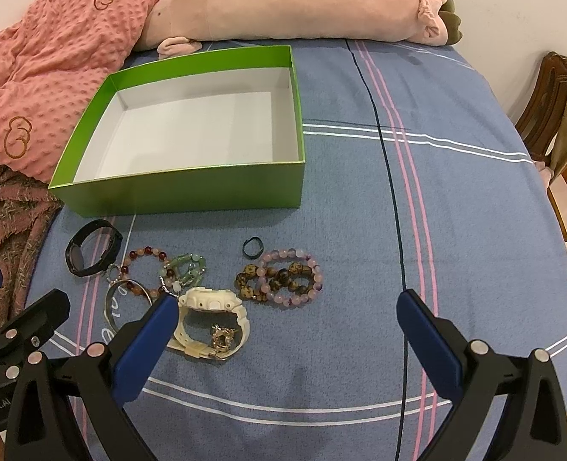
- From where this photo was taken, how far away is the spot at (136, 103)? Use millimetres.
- approximately 331 mm
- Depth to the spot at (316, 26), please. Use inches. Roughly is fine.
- approximately 15 in
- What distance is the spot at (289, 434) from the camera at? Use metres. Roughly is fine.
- approximately 0.18 m
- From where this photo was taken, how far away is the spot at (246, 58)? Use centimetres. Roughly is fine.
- approximately 29 cm
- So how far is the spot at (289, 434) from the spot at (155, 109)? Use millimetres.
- approximately 439 mm
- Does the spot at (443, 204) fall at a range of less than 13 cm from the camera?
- no
